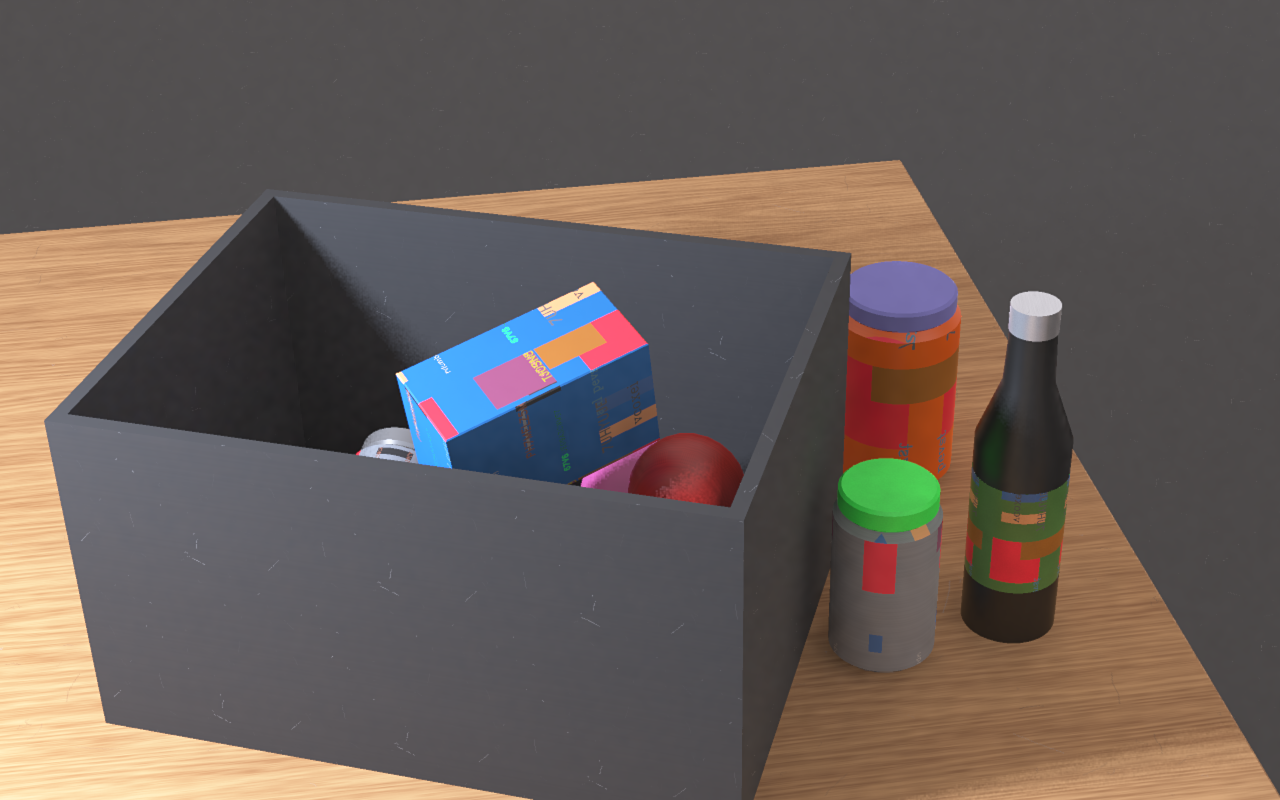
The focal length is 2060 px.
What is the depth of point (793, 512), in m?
1.21
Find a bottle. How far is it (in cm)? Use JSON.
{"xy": [1019, 485], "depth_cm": 125.1}
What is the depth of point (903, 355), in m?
1.39
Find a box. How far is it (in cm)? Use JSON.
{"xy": [537, 394], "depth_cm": 113.6}
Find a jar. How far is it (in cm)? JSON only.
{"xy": [901, 365], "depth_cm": 139.8}
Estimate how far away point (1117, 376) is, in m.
3.03
